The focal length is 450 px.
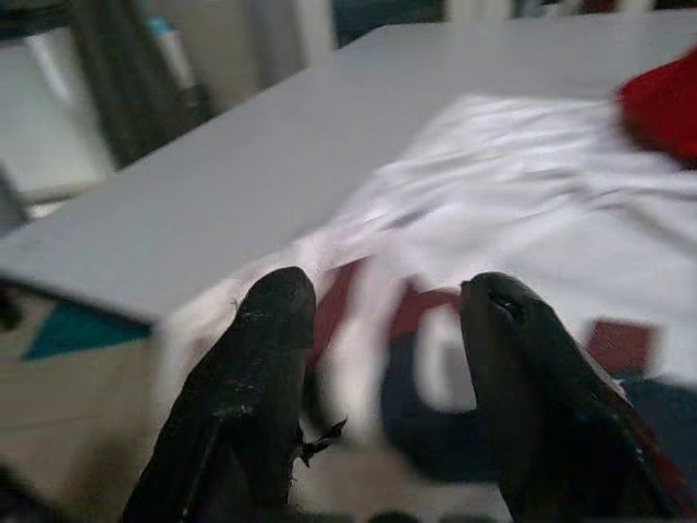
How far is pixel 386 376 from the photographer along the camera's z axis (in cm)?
14.5

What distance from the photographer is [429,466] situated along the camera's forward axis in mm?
125

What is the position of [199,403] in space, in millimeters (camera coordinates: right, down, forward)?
(-21, 20, 61)

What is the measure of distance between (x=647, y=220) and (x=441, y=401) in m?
0.144

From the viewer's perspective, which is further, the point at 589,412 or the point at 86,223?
the point at 86,223

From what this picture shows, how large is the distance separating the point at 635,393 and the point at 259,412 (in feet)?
0.392

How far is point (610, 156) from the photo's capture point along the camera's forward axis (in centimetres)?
25.6

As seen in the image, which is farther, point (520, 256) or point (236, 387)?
point (520, 256)

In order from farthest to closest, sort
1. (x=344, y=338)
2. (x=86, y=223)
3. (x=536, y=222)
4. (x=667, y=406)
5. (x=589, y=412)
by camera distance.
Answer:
(x=86, y=223)
(x=536, y=222)
(x=344, y=338)
(x=667, y=406)
(x=589, y=412)

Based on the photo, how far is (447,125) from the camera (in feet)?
1.090

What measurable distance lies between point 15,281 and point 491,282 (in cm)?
26.7

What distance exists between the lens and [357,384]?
0.477ft

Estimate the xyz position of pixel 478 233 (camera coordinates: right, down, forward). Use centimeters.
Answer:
(5.9, -1.4, 20.7)

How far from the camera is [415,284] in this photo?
17.8 centimetres

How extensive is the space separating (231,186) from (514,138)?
0.640 feet

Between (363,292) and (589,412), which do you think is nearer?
(589,412)

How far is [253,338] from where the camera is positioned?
7.1 cm

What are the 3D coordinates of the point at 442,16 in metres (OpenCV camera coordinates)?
(0.194, -0.532, 0.952)

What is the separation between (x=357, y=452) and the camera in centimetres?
13.5

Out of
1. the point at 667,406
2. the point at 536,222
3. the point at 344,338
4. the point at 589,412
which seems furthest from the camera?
the point at 536,222

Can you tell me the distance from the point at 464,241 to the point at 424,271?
3.0 cm

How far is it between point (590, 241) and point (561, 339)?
5.71 inches

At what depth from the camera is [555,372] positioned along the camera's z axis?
0.066 m
